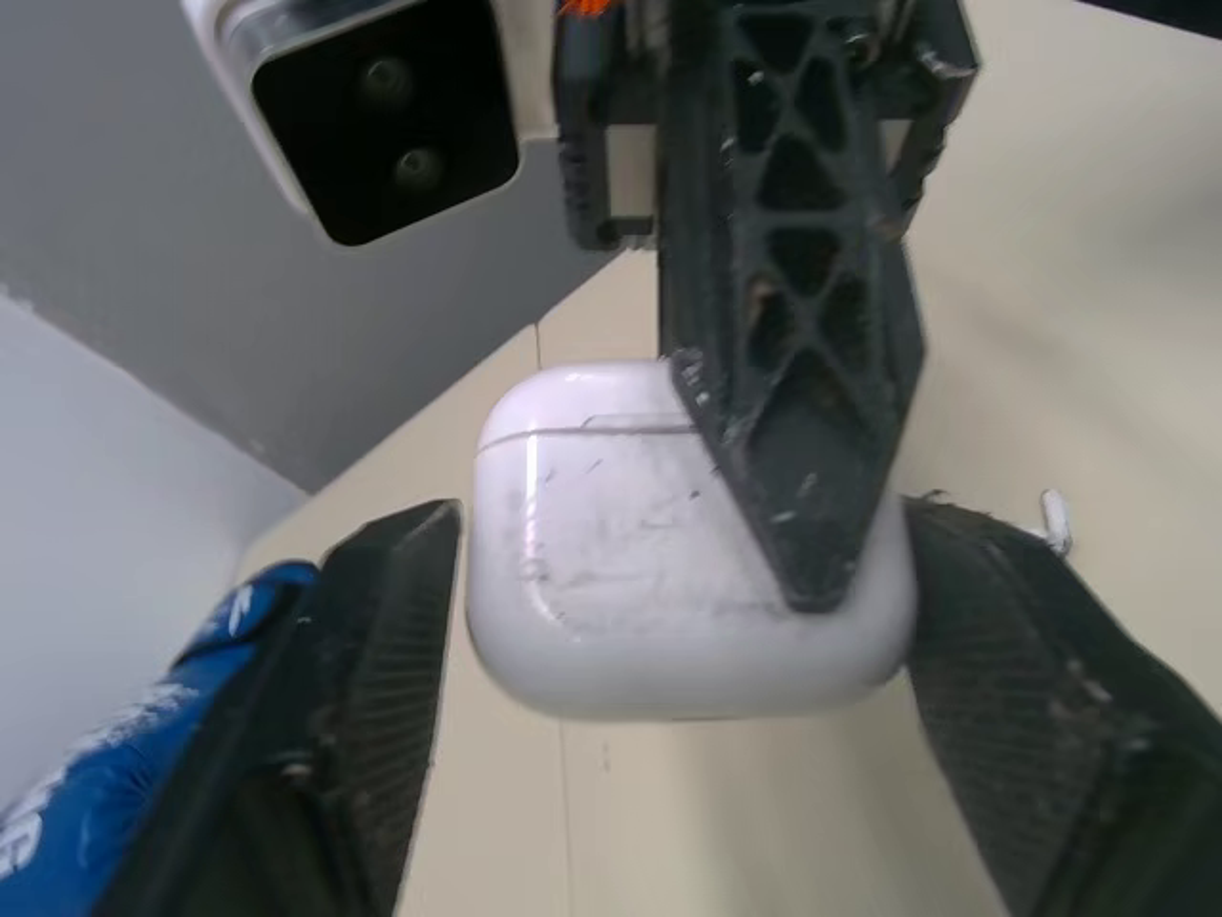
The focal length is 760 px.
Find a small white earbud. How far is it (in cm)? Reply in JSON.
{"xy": [1053, 512], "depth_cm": 22.6}
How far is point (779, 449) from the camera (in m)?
0.075
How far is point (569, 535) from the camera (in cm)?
8.4
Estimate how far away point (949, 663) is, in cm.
7.6
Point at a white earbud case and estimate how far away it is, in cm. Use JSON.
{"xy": [594, 553], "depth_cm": 8.3}
